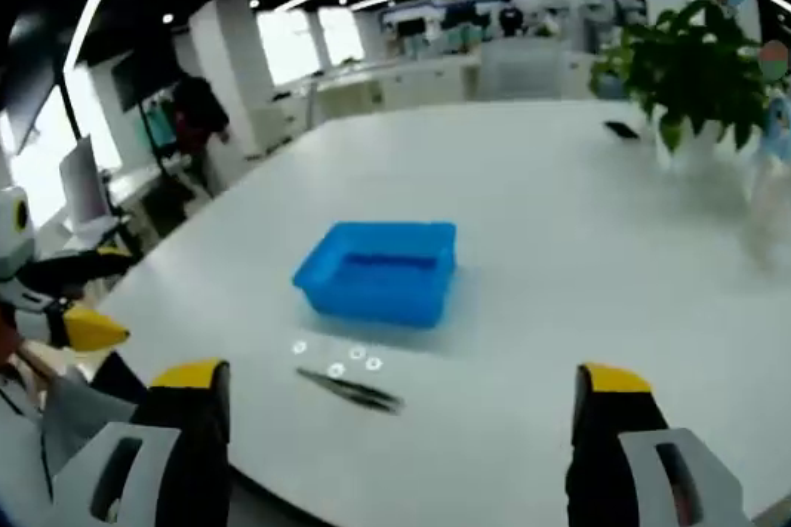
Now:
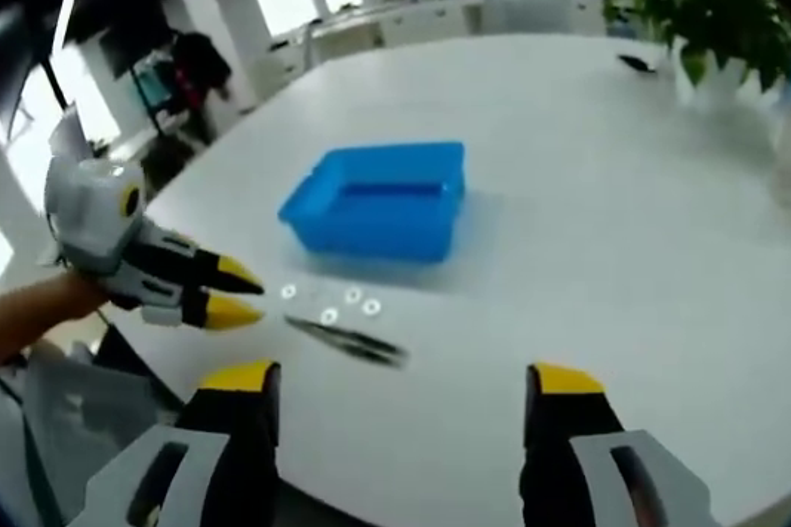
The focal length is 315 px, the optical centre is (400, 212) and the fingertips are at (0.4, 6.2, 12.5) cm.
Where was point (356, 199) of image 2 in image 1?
[359, 267]
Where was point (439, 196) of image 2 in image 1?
[433, 269]
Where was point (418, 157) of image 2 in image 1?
[414, 234]
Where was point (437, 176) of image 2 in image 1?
[432, 251]
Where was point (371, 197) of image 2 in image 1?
[372, 267]
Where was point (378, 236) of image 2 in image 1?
[381, 305]
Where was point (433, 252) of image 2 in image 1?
[426, 320]
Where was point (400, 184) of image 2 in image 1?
[398, 256]
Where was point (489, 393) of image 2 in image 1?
[479, 436]
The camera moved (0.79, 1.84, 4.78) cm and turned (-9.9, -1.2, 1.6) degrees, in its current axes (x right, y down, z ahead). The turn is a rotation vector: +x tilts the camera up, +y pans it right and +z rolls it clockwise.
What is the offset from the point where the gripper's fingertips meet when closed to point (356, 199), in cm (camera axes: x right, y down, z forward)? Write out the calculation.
Match in image 1: (359, 267)
Lens distortion: too large to triangulate
Depth by eye ≈ 37.2 cm
Right of the camera = (x − centre x) × depth / focal length = (356 − 400) × 37.2 / 315 = -5.2 cm
Down from the camera = (y − centre y) × depth / focal length = (199 − 212) × 37.2 / 315 = -1.5 cm
From the fingertips = (right, down, depth) − fingertips = (-5.2, -1.5, 37.2) − (0.4, 6.2, 12.5) = (-5.6, -7.7, 24.7) cm
If I closed now, would that point be between the fingertips? no
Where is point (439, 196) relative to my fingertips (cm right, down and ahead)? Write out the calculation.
Match in image 1: (433, 269)
Lens distortion: small
Corrected for the turn = (433, 269) rotated by (9.9, 1.2, -1.6) degrees = (440, 213)
Parallax in y = 213 − 196 = 17 px
Pixels from centre = 213 − 212 = 1 px
Depth = (focal length × move down − pixels from centre × move ahead) / parallax = (315 × 1.84 − 1 × 4.78) / 17 = (579.6 − 4.78) / 17 = 574.82 / 17 = 33.8 cm
Right of the camera = (x − centre x) × depth / focal length = (439 − 400) × 33.8 / 315 = 4.2 cm
Down from the camera = (y − centre y) × depth / focal length = (196 − 212) × 33.8 / 315 = -1.7 cm
From the fingertips = (right, down, depth) − fingertips = (4.2, -1.7, 33.8) − (0.4, 6.2, 12.5) = (3.8, -7.9, 21.3) cm
If I closed now, would that point be between the fingertips? no
